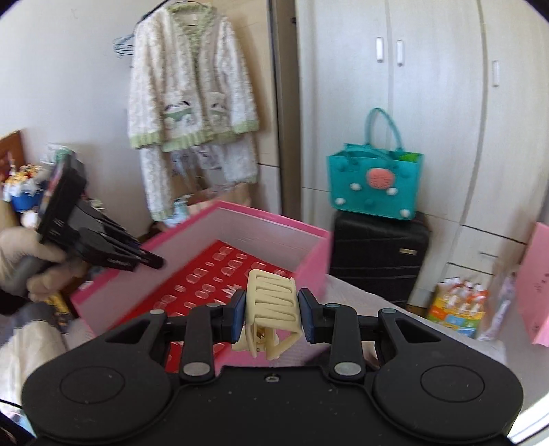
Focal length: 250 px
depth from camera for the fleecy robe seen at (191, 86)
84.6 centimetres

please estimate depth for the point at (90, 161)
114.3 centimetres

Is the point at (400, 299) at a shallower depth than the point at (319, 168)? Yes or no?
yes

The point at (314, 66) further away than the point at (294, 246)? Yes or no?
yes

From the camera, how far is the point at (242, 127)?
104.7 centimetres

